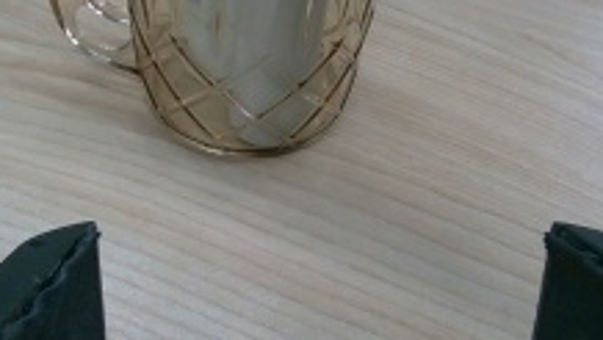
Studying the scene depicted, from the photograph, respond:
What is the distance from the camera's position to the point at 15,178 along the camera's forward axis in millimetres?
174

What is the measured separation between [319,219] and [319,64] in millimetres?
45

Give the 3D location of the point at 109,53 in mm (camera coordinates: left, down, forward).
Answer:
(68, -41, 211)

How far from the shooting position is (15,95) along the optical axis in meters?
0.197

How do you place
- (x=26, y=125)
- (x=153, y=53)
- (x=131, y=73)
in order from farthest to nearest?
(x=131, y=73) → (x=26, y=125) → (x=153, y=53)

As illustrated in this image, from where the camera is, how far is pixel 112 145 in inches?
7.35

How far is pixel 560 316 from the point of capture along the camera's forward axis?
90mm

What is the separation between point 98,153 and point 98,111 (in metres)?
0.019

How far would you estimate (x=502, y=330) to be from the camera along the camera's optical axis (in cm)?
15.9

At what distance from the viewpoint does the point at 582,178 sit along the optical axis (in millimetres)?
200

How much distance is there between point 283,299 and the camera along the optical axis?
158 mm

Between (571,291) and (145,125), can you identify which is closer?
(571,291)

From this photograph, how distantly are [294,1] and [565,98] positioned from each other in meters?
0.131

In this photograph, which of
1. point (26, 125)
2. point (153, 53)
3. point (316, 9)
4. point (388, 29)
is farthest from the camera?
point (388, 29)

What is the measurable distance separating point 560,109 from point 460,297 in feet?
0.308

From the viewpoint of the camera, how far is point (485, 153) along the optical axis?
0.665 ft

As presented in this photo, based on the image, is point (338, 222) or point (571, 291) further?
point (338, 222)

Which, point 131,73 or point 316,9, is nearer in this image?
point 316,9

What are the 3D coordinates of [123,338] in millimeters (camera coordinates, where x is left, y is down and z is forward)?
(44, 42, 145)

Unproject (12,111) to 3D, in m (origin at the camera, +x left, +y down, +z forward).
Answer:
(0.094, -0.019, 0.191)

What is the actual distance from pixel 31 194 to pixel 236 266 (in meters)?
0.064

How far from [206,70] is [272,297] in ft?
0.204

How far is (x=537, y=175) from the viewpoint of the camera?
0.653ft
